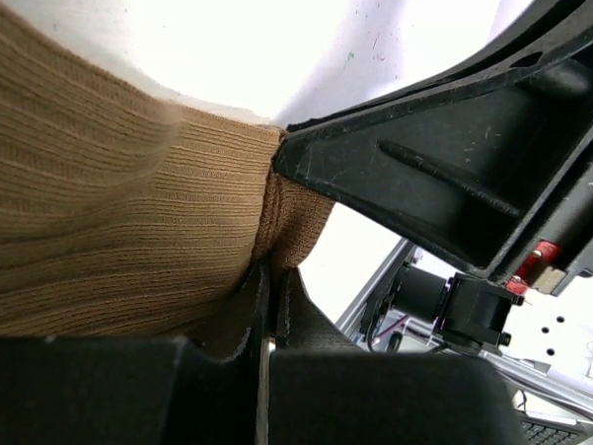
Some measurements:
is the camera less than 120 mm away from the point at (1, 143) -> Yes.
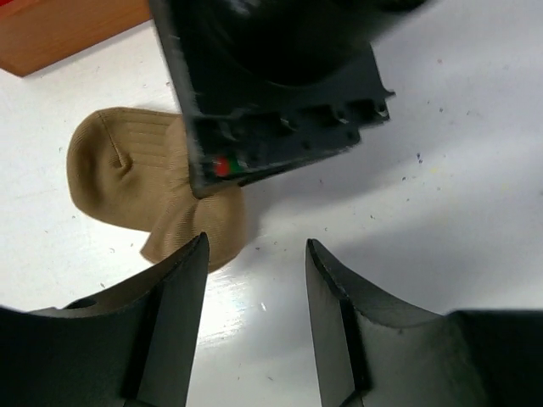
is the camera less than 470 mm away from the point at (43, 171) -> Yes.
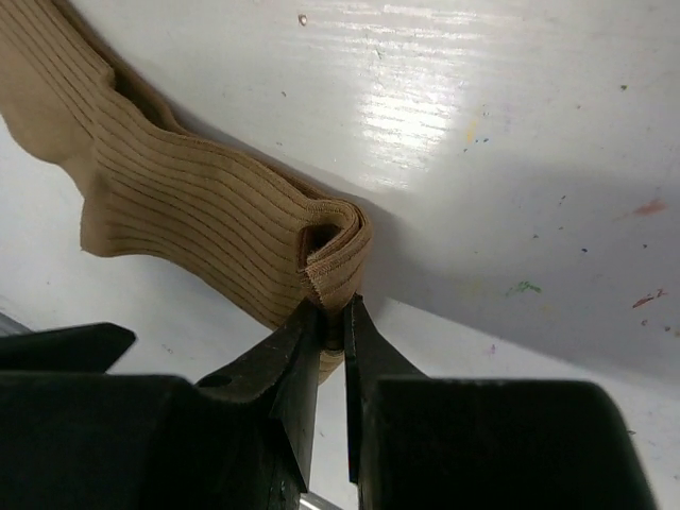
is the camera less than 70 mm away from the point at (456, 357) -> No.
